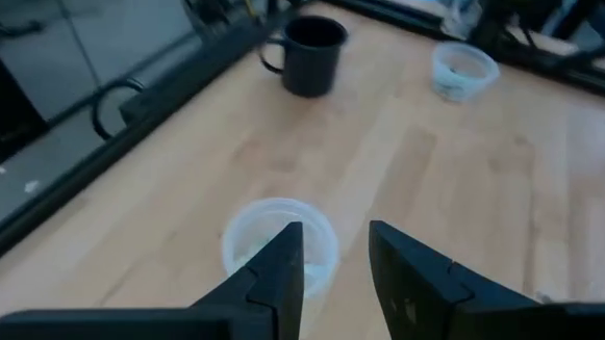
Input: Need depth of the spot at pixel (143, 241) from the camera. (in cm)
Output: 35.3 cm
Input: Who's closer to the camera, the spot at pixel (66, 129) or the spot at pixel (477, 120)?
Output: the spot at pixel (477, 120)
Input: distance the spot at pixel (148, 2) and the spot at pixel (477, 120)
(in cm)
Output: 268.1 cm
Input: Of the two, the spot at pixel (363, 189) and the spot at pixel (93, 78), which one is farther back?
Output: the spot at pixel (93, 78)
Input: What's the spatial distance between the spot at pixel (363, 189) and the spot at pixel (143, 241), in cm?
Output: 26.1 cm
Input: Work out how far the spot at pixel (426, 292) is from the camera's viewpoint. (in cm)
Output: 6.6 cm
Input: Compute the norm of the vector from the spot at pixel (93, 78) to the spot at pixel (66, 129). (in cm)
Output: 41.3 cm
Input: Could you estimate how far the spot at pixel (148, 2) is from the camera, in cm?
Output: 249.1 cm
